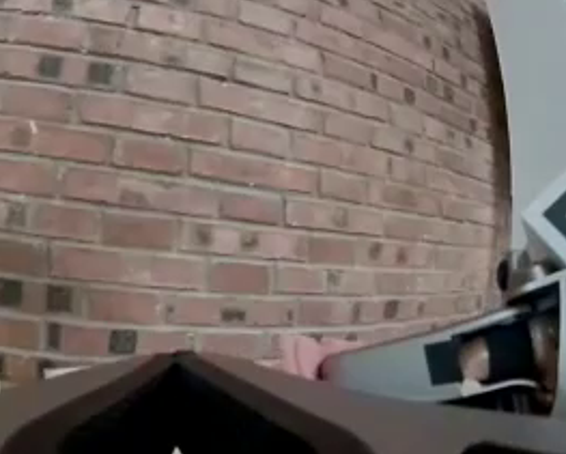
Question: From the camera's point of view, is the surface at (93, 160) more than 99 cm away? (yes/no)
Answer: no

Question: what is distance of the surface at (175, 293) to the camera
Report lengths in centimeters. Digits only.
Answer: 47.8

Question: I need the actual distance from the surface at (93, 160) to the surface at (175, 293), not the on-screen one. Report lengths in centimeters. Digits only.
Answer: 24.0

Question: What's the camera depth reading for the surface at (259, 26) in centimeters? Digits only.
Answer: 54.1

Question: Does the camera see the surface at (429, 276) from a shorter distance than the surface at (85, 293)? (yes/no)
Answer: no

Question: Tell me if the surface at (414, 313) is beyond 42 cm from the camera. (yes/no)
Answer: yes

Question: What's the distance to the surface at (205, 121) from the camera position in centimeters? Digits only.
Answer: 49.1

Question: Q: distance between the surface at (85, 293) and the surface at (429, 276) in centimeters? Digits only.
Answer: 72.9

